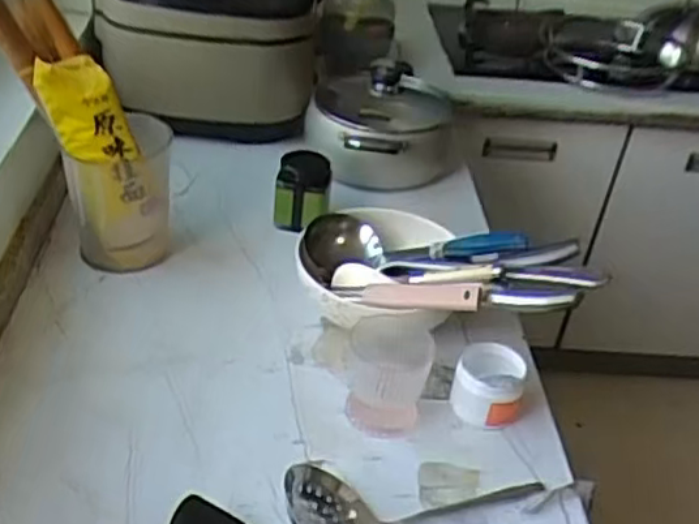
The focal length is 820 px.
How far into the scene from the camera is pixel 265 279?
1017 millimetres

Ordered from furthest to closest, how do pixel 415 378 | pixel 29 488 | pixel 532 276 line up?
pixel 532 276 > pixel 415 378 > pixel 29 488

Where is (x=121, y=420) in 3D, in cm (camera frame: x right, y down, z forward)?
(-22.5, 15.7, 80.0)

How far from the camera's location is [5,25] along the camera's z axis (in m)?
0.873

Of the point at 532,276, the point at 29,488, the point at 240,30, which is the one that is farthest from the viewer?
the point at 240,30

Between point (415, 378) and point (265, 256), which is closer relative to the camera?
point (415, 378)

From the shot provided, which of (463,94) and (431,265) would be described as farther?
(463,94)

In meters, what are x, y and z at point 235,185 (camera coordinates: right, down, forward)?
(-0.178, -0.119, 1.268)

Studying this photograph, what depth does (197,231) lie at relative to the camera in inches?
43.25

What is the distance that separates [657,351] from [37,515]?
1.555 m

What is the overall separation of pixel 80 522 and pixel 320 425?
0.241 meters

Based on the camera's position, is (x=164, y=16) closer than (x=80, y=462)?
No

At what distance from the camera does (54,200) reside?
108.3 centimetres

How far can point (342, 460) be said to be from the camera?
777 mm

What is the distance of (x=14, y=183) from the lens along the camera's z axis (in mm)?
1029

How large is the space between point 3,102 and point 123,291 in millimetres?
307

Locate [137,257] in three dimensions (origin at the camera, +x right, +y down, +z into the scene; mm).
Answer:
(-267, -6, 1018)

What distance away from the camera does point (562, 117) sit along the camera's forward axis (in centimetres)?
163.7

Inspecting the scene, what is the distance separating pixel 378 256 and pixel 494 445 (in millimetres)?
260

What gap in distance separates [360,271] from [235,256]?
20.5cm

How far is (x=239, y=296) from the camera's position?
97.7 cm

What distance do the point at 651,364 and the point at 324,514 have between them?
143.2cm

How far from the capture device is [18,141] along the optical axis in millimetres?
1010
